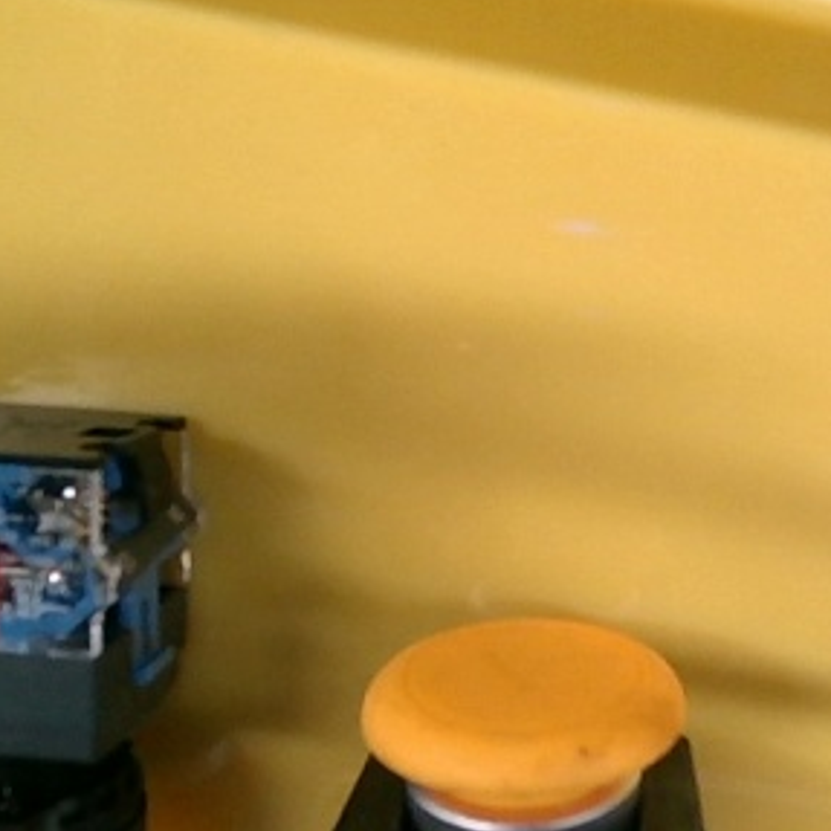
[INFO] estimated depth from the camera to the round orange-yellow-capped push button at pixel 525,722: 5.0 inches.
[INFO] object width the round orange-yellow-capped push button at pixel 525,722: 1.5 inches.
